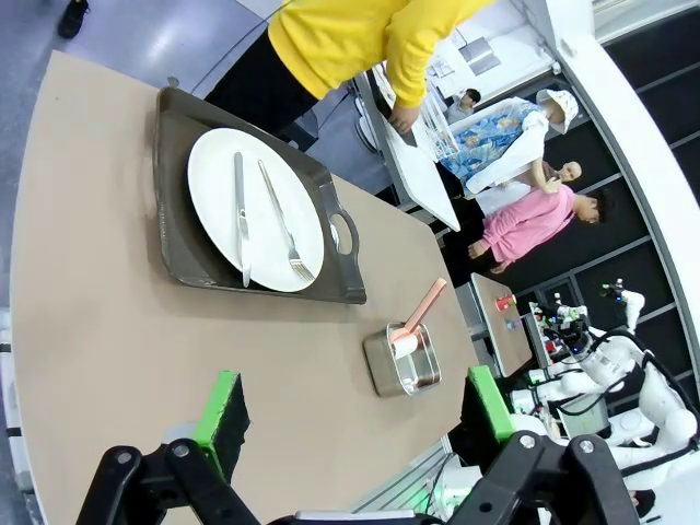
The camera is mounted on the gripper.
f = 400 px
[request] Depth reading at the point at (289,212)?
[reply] About 60.2 centimetres
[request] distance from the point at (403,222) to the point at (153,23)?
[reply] About 180.5 centimetres
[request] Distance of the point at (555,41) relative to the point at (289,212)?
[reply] About 506.7 centimetres
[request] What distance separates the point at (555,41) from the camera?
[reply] About 391.8 centimetres
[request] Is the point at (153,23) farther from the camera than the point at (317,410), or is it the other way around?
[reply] The point at (153,23)
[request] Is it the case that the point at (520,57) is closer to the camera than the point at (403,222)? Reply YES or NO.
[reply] NO
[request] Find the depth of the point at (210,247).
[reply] About 45.6 centimetres
